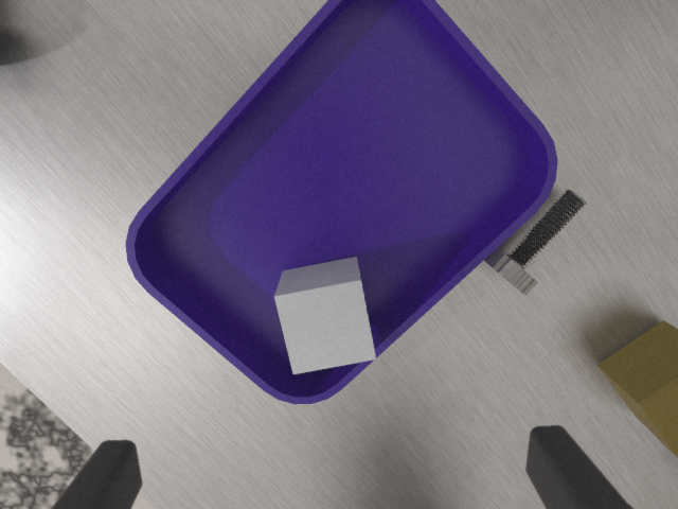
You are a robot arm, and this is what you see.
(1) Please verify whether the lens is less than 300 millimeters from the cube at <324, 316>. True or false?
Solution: True.
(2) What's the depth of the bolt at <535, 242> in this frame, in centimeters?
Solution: 16.3 centimeters.
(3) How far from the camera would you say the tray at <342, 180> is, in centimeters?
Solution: 16.7 centimeters.
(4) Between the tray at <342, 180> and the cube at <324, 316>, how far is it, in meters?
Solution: 0.046 meters.
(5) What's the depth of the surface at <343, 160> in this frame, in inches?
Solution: 6.5 inches.
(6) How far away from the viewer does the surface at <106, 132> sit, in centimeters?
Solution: 16.5 centimeters.
